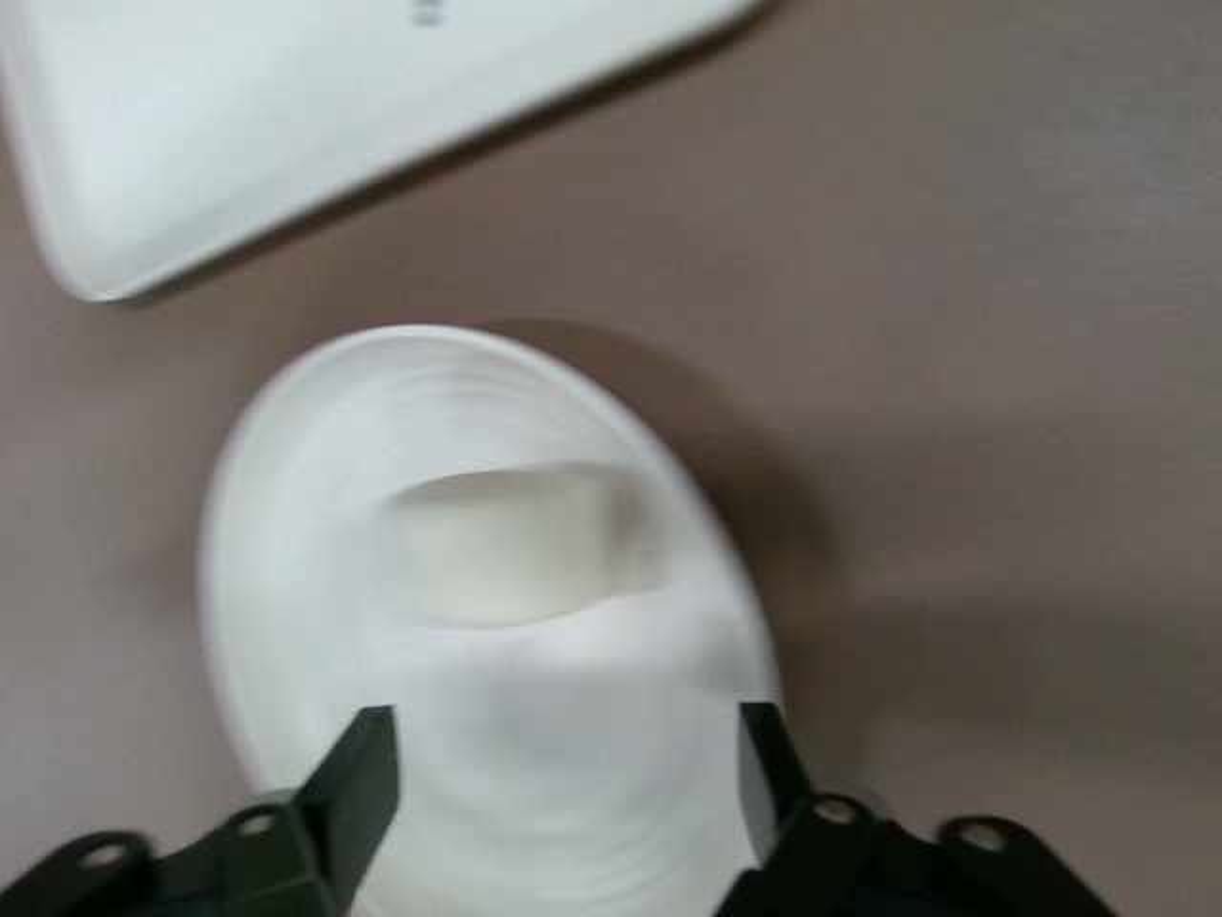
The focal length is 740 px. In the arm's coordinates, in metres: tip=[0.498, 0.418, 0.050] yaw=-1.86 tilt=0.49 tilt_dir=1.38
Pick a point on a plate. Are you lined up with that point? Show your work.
Plate: pixel (497, 767)
Spot straight below the gripper: (652, 654)
Error right in the image ~ -0.055 m
Error up in the image ~ -0.049 m
Image right, in the arm's axes = (cos(yaw), sin(yaw)) = (cos(-1.86), sin(-1.86)) = (-0.285, -0.958)
Image up, in the arm's axes = (-sin(yaw), cos(yaw)) = (0.958, -0.285)
Move = error right * image right + error up * image up = -0.055 * (-0.285, -0.958) + (-0.049) * (0.958, -0.285) = (-0.031, 0.067) m
Target = tip + move = (0.498, 0.418) + (-0.031, 0.067) = (0.467, 0.485) m
Length of the move = sqrt((-0.031)**2 + 0.067**2) = 0.074 m
Lined up (within 0.02 m)? 0.074 >= 0.02, so no
